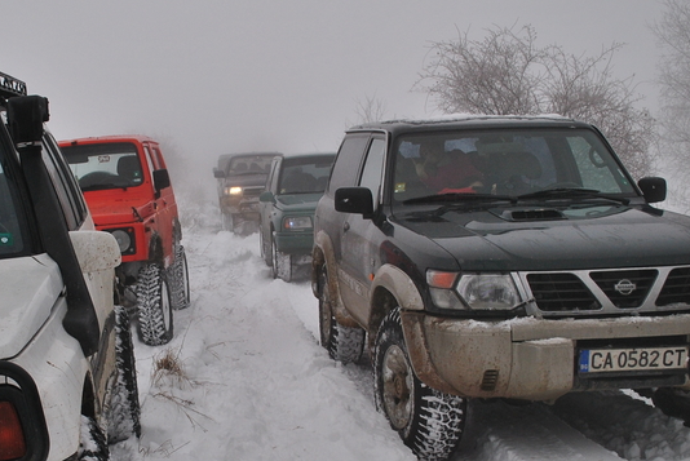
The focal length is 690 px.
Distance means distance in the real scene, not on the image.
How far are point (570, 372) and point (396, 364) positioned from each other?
3.36ft

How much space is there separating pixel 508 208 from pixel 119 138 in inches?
180

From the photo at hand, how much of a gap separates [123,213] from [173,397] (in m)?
2.23

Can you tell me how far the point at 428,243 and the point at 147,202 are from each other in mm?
4003

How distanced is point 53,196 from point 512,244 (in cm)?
217

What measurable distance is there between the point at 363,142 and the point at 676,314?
270cm

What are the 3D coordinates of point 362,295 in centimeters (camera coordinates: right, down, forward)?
(11, 44, 470)

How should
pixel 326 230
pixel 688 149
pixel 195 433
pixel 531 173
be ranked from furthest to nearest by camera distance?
1. pixel 688 149
2. pixel 326 230
3. pixel 531 173
4. pixel 195 433

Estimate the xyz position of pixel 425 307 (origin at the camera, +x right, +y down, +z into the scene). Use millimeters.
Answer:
(387, 389, 3491)

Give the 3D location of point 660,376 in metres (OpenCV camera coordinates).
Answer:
(1.44, 0.69, 3.42)

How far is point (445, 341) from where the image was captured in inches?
132

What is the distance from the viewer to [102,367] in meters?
2.87

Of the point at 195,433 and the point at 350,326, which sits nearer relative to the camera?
the point at 195,433

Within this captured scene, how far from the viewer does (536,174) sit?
4.67m

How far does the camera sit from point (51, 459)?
5.60 feet

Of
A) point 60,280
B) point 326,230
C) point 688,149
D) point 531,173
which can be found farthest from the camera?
point 688,149

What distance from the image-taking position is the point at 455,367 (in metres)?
3.31

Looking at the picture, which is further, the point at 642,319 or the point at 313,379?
the point at 313,379

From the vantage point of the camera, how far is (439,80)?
46.6 ft

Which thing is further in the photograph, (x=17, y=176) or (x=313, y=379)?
(x=313, y=379)

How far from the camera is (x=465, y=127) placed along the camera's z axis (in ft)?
15.8

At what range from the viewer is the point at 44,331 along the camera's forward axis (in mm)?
2019

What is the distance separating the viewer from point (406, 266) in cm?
377
